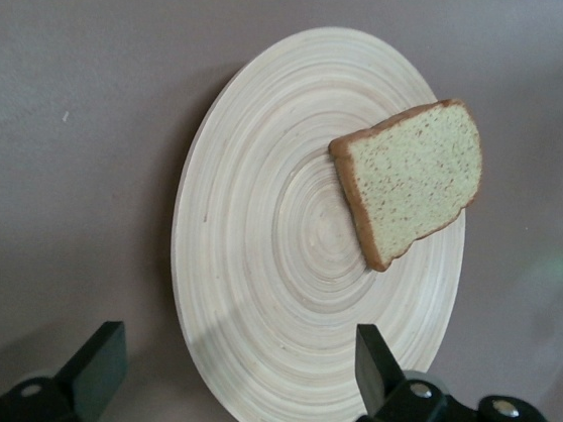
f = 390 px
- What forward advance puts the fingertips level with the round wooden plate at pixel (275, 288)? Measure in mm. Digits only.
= 104
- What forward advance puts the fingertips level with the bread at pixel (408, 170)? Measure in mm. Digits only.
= 162
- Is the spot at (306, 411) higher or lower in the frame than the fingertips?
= lower
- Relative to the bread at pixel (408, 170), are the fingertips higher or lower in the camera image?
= lower
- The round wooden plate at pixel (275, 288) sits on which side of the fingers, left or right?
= right
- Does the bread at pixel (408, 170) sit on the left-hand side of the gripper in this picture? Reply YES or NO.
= NO
